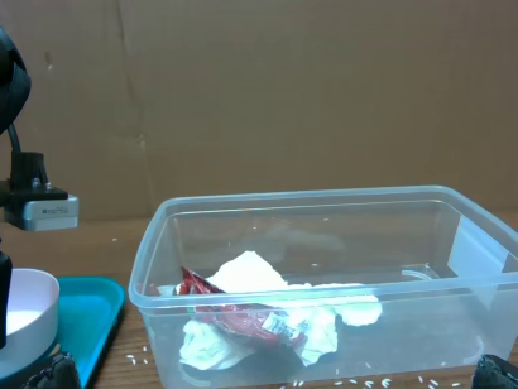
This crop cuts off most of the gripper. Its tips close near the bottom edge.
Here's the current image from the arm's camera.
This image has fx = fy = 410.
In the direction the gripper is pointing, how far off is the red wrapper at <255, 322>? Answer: 16.8 centimeters.
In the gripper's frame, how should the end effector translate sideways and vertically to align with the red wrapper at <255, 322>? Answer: 1.3 centimeters left, 11.5 centimeters down.
